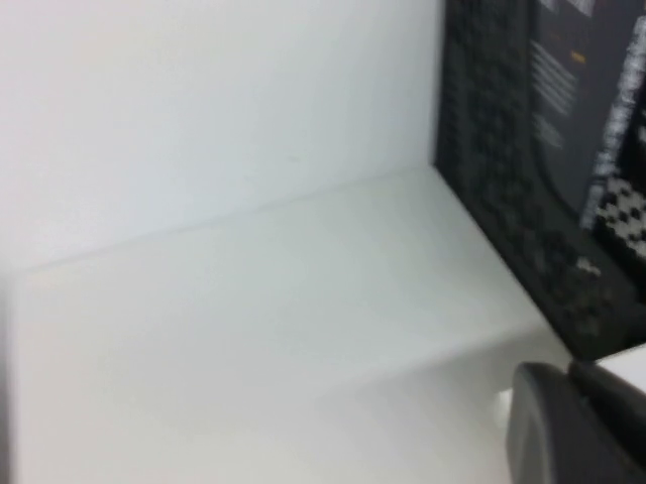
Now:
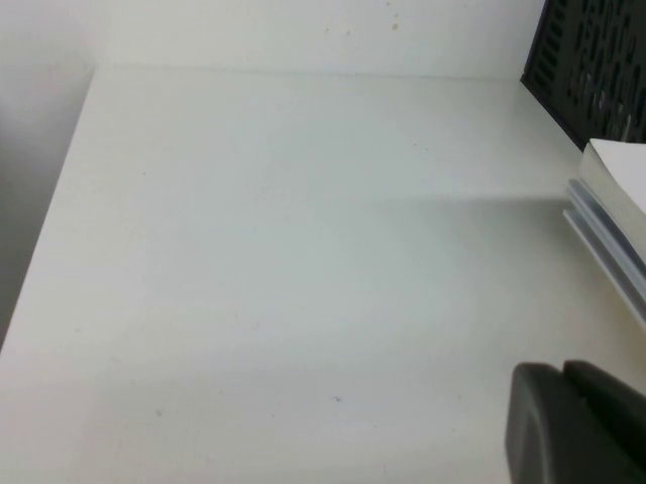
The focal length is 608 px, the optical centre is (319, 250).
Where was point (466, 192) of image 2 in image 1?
[403, 354]
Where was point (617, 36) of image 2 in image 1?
[513, 167]
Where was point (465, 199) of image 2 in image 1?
[403, 365]
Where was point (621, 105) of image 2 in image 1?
[530, 231]
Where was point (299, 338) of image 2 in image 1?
out of view
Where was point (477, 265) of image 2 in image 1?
[424, 458]
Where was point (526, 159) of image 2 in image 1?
[454, 289]
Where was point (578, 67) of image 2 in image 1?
[486, 180]
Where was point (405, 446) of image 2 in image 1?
out of view
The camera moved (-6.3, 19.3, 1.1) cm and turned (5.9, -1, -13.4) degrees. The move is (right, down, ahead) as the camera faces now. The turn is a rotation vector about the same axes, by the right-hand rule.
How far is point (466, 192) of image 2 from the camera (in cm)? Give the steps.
Same point in image 1: (403, 354)
Lens distortion: small
With the camera's turn undone = (403, 354) rotated by (-5.9, 1, 13.4) degrees = (381, 438)
Shift in y = 438 - 192 = 246 px
Pixels from centre = 438 - 250 = 188 px
Depth = (focal length × move down - pixels from centre × move ahead) / shift = (608 × 19.3 - 188 × 1.1) / 246 = (11734.4 - 206.8) / 246 = 11527.6 / 246 = 46.9 cm
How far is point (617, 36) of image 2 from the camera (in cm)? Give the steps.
Same point in image 1: (513, 167)
Lens distortion: small
With the camera's turn undone = (513, 167) rotated by (-5.9, 1, 13.4) degrees = (530, 278)
Shift in y = 278 - 36 = 242 px
Pixels from centre = 278 - 250 = 28 px
Depth = (focal length × move down - pixels from centre × move ahead) / shift = (608 × 19.3 - 28 × 1.1) / 242 = (11734.4 - 30.8) / 242 = 11703.6 / 242 = 48.4 cm
